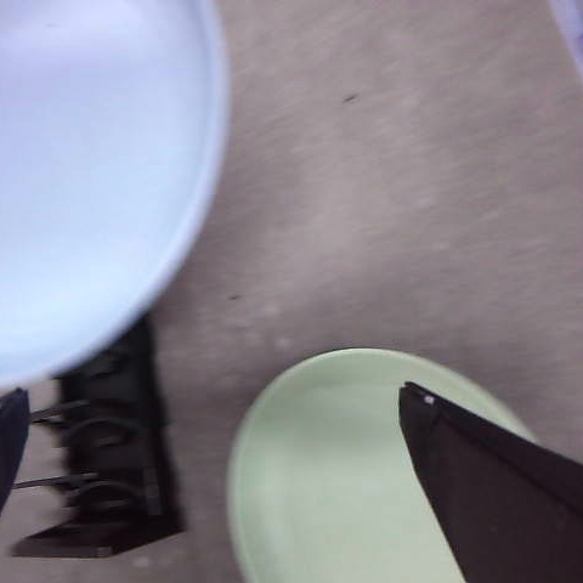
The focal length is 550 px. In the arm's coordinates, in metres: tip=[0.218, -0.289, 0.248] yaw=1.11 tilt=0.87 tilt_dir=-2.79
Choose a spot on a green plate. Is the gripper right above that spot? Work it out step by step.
Green plate: pixel (364, 475)
Spot straight below the gripper: (481, 400)
Offset right in the image ≈ -0.076 m
Offset up in the image ≈ -0.045 m
Image right, in the arm's axes = (cos(yaw), sin(yaw)) = (cos(1.11), sin(1.11)) = (0.445, 0.896)
Image up, in the arm's axes = (-sin(yaw), cos(yaw)) = (-0.896, 0.445)
Move = offset right * image right + offset up * image up = -0.076 * (0.445, 0.896) + (-0.045) * (-0.896, 0.445) = (0.006, -0.088) m
Target = tip + move = (0.218, -0.289) + (0.006, -0.088) = (0.224, -0.377) m
Length of the move = sqrt(0.006^2 + (-0.088)^2) = 0.088 m
Lined up (within 0.02 m)? 0.088 >= 0.02, so no
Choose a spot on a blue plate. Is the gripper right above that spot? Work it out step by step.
Blue plate: pixel (18, 182)
Spot straight below the gripper: (481, 400)
Offset right in the image ≈ -0.144 m
Offset up in the image ≈ 0.103 m
Image right, in the arm's axes = (cos(yaw), sin(yaw)) = (cos(1.11), sin(1.11)) = (0.445, 0.896)
Image up, in the arm's axes = (-sin(yaw), cos(yaw)) = (-0.896, 0.445)
Move = offset right * image right + offset up * image up = -0.144 * (0.445, 0.896) + 0.103 * (-0.896, 0.445) = (-0.156, -0.083) m
Target = tip + move = (0.218, -0.289) + (-0.156, -0.083) = (0.062, -0.372) m
Length of the move = sqrt((-0.156)^2 + (-0.083)^2) = 0.177 m
Lined up (within 0.02 m)? 0.177 >= 0.02, so no
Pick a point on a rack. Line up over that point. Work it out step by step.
Rack: pixel (111, 462)
Spot straight below the gripper: (481, 400)
Offset right in the image ≈ -0.285 m
Offset up in the image ≈ -0.049 m
Image right, in the arm's axes = (cos(yaw), sin(yaw)) = (cos(1.11), sin(1.11)) = (0.445, 0.896)
Image up, in the arm's axes = (-sin(yaw), cos(yaw)) = (-0.896, 0.445)
Move = offset right * image right + offset up * image up = -0.285 * (0.445, 0.896) + (-0.049) * (-0.896, 0.445) = (-0.083, -0.277) m
Target = tip + move = (0.218, -0.289) + (-0.083, -0.277) = (0.135, -0.566) m
Length of the move = sqrt((-0.083)^2 + (-0.277)^2) = 0.289 m
Already lined up (within 0.02 m)? 0.289 >= 0.02, so no
